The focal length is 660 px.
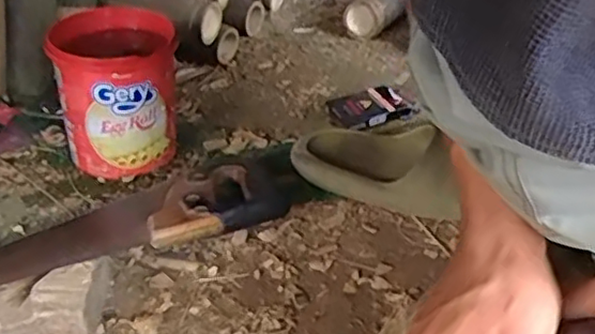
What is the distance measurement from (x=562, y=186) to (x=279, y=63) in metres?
0.807

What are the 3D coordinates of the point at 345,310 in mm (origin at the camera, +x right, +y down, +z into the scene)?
(44, 134, 605)

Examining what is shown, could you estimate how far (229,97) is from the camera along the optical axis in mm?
949

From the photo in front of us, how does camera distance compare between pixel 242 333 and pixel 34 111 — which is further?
pixel 34 111

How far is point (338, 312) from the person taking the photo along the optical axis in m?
0.604

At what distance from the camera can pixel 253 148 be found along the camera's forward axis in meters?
0.826

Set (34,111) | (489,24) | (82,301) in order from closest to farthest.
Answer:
(489,24) < (82,301) < (34,111)

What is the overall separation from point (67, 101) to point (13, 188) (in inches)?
4.58

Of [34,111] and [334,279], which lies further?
[34,111]

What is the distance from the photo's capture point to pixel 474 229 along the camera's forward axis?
347 mm

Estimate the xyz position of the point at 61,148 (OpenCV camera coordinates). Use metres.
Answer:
(-0.291, -0.023, 0.795)

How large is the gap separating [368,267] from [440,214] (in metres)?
0.102

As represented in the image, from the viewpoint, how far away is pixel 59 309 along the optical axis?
52.2 cm

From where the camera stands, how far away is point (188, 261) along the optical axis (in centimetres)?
64.5

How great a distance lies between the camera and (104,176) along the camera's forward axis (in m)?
0.762

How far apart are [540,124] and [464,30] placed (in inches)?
1.53

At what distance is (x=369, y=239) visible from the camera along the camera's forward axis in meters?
0.692

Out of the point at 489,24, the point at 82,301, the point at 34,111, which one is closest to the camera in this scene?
the point at 489,24

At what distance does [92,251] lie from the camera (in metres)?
0.578

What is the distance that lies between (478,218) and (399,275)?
1.010ft

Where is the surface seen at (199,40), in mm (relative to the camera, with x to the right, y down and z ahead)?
(-142, -182, 957)

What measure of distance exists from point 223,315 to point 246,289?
43mm

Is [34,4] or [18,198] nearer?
[18,198]
